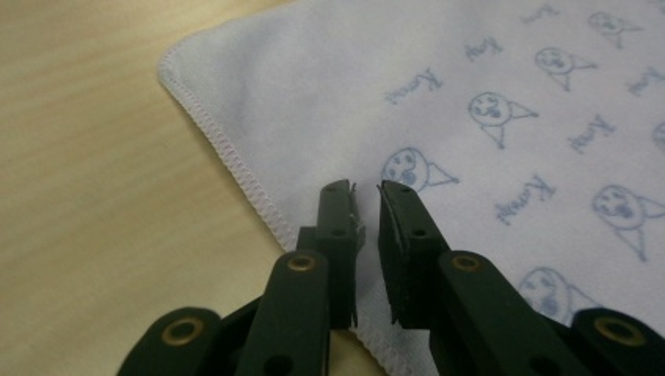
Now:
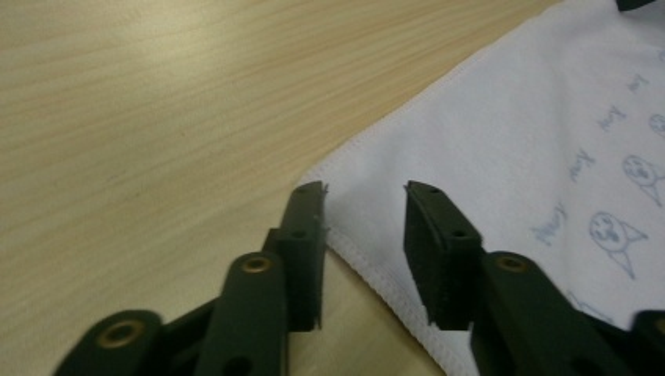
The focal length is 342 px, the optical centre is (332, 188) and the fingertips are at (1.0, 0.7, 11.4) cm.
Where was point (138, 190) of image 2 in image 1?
[113, 209]
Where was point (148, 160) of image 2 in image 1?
[125, 176]
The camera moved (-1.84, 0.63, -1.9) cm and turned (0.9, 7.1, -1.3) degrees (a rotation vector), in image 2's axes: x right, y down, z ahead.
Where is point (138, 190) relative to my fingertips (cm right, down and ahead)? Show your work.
Same point in image 1: (113, 209)
Lens distortion: small
With the camera's turn undone = (113, 209) rotated by (-0.9, -7.1, 1.3) degrees = (47, 211)
Disparity in x = 47 - 138 = -91 px
Pixels from centre = 47 - 332 = -285 px
Depth = (focal length · move right - pixels from centre · move ahead) / disparity = (342 · (-1.84) - (-285) · (-1.9)) / (-91) = (-629.28 - 541.5) / (-91) = -1170.78 / (-91) = 12.9 cm
Right of the camera = (x - centre x) · depth / focal length = (138 - 332) · 12.9 / 342 = -7.3 cm
Down from the camera = (y - centre y) · depth / focal length = (190 - 188) · 12.9 / 342 = 0.1 cm
Offset = (right, down, depth) - fingertips = (-7.3, 0.1, 12.9) - (1.0, 0.7, 11.4) = (-8.3, -0.6, 1.5) cm
If I closed now, would that point be between the fingertips? no
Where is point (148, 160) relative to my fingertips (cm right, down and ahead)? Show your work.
Same point in image 1: (125, 176)
Lens distortion: small
With the camera's turn undone = (125, 176) rotated by (-0.9, -7.1, 1.3) degrees = (63, 175)
Disparity in x = 63 - 148 = -85 px
Pixels from centre = 63 - 332 = -269 px
Depth = (focal length · move right - pixels from centre · move ahead) / disparity = (342 · (-1.84) - (-269) · (-1.9)) / (-85) = (-629.28 - 511.1) / (-85) = -1140.38 / (-85) = 13.4 cm
Right of the camera = (x - centre x) · depth / focal length = (148 - 332) · 13.4 / 342 = -7.2 cm
Down from the camera = (y - centre y) · depth / focal length = (160 - 188) · 13.4 / 342 = -1.1 cm
Offset = (right, down, depth) - fingertips = (-7.2, -1.1, 13.4) - (1.0, 0.7, 11.4) = (-8.2, -1.8, 2.0) cm
If I closed now, would that point be between the fingertips? no
